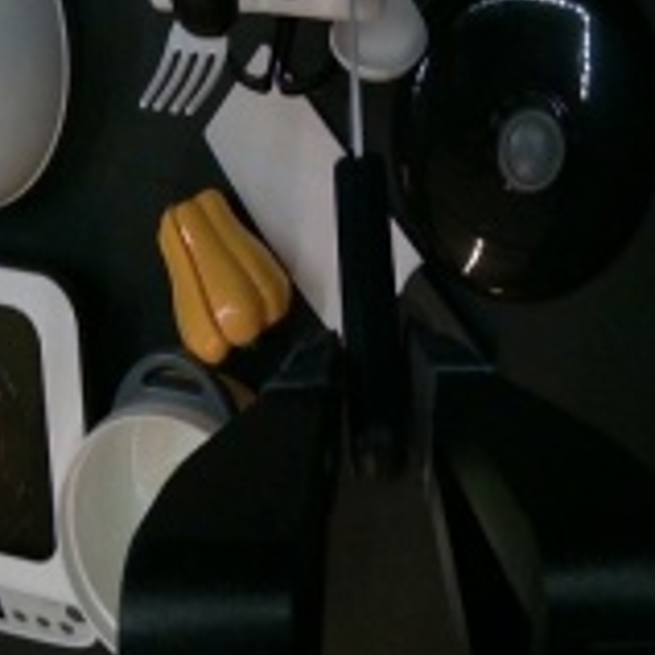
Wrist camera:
* **lens-to-round black lid at 521,129 distance:** 248mm
* **camera depth of the point at 595,2:** 241mm
* **the point at 525,59 or the point at 35,442 farther away:** The point at 35,442
* **farthest of the point at 109,51 and the point at 179,582:** The point at 109,51
* **the point at 183,496 camera depth:** 85mm
* **estimated 3D distance, the round black lid at 521,129 to the point at 595,2:** 45mm
* **line length the point at 109,51 to the point at 179,582:** 267mm
